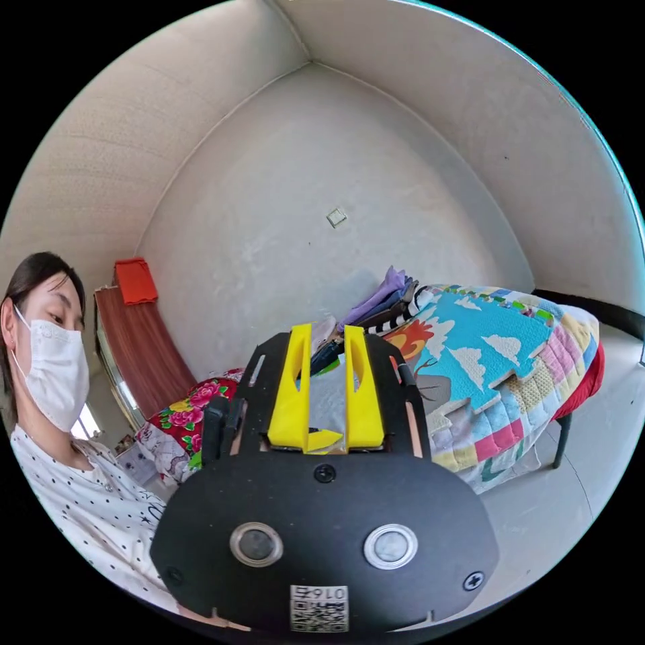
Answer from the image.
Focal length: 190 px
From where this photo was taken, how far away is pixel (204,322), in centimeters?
192.4 centimeters

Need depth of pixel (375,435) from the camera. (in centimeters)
6.0 centimeters

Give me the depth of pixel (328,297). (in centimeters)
163.5 centimeters

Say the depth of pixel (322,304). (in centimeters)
165.5 centimeters

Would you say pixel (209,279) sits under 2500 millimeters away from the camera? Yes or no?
yes

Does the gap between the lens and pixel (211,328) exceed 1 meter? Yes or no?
yes

